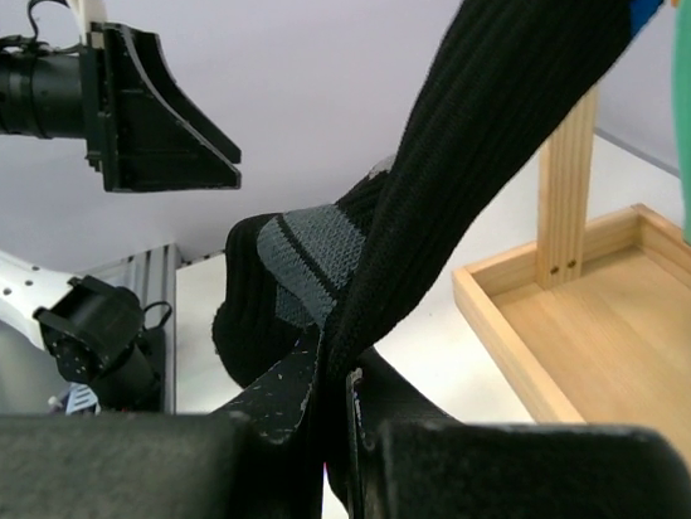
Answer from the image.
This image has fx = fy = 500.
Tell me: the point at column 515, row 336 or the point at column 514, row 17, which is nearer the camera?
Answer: point at column 514, row 17
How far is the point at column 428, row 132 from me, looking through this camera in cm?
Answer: 7.7
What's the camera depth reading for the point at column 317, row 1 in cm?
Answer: 67.1
